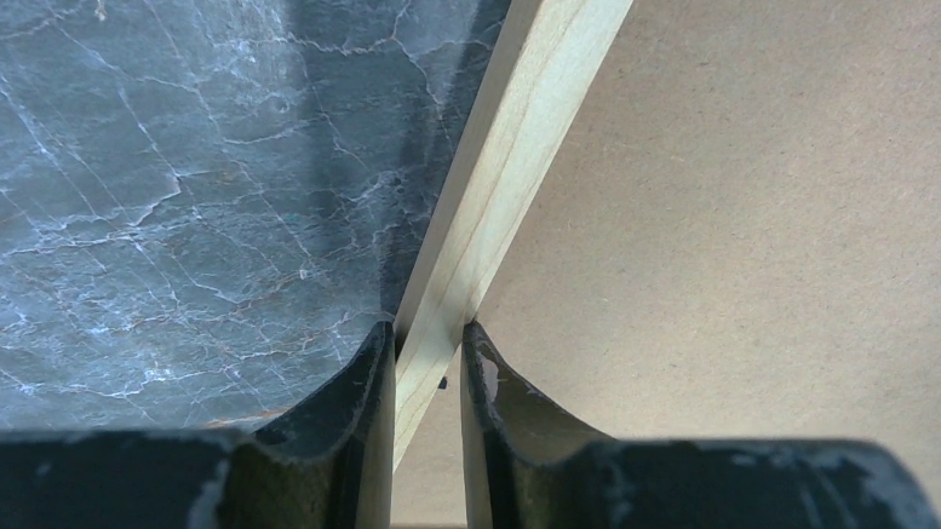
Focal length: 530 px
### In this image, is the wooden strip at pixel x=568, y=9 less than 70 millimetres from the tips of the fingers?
No.

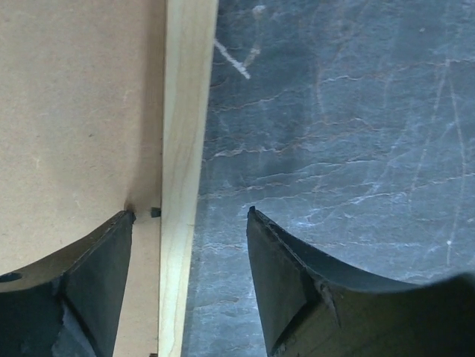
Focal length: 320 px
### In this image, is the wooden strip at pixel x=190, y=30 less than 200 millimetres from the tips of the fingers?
Yes.

